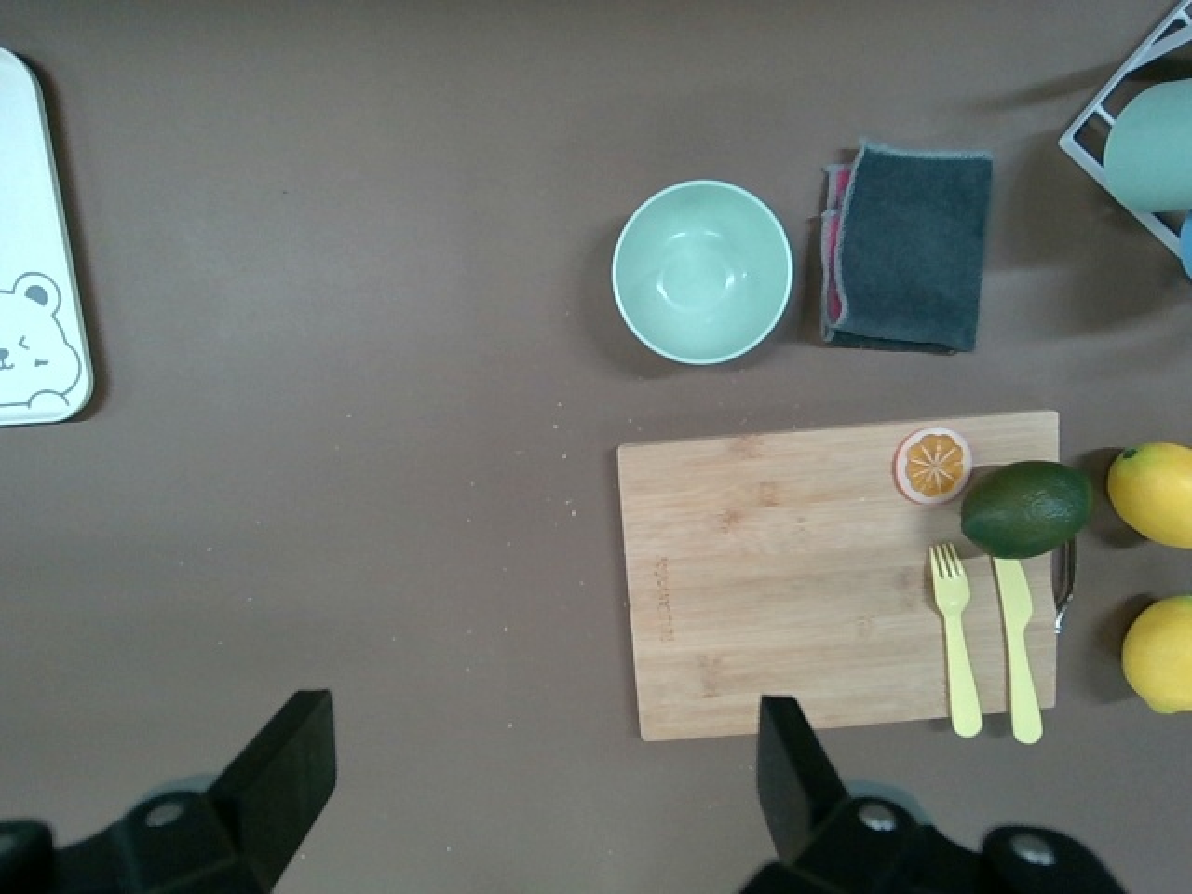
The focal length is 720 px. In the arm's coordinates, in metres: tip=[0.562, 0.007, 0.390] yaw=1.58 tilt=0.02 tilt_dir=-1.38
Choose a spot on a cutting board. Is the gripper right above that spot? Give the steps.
Cutting board: pixel (775, 548)
Spot straight below the gripper: (593, 467)
Gap right in the image: about 0.137 m
Gap up in the image: about -0.062 m
Image right, in the arm's axes = (cos(yaw), sin(yaw)) = (cos(1.58), sin(1.58)) = (-0.009, 1.000)
Image up, in the arm's axes = (-sin(yaw), cos(yaw)) = (-1.000, -0.009)
Move = gap right * image right + gap up * image up = 0.137 * (-0.009, 1.000) + (-0.062) * (-1.000, -0.009) = (0.061, 0.138) m
Target = tip + move = (0.562, 0.007) + (0.061, 0.138) = (0.623, 0.145) m
Distance to move = sqrt(0.061^2 + 0.138^2) = 0.151 m
Lined up (within 0.02 m)? 0.151 >= 0.02, so no
